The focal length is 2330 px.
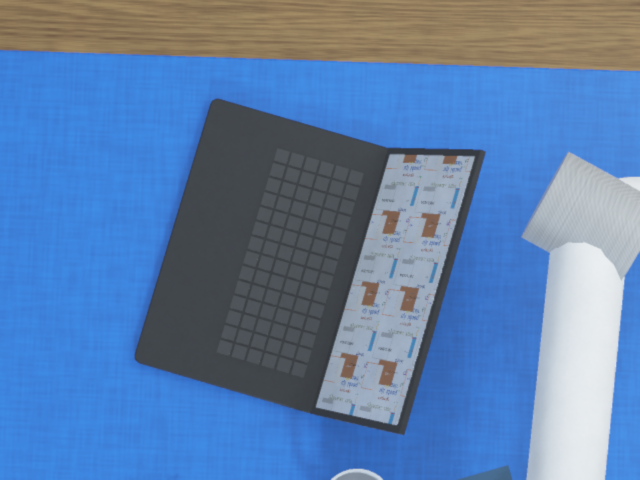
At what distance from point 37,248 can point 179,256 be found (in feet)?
0.580

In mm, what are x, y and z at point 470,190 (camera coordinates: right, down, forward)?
(174, -57, 2689)

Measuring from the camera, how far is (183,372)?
2.845m

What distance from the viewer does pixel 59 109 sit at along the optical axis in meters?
2.892

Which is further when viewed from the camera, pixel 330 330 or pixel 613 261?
pixel 330 330

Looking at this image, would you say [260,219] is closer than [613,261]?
No

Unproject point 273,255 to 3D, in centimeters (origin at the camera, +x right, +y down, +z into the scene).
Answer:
(-5.7, 1.9, 286.0)

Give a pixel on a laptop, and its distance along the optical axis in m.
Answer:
(308, 266), 2.860 m

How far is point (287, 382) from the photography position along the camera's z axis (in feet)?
9.330

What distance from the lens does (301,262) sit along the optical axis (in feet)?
9.381

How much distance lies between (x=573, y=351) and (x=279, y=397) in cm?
47.9

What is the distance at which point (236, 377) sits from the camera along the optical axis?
284.4 centimetres

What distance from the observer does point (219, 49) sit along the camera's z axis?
367.8 cm

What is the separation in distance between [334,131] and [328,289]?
0.652ft

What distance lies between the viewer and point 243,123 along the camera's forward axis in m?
2.879

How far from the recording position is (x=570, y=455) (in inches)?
97.38

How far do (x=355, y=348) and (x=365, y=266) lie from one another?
0.106m
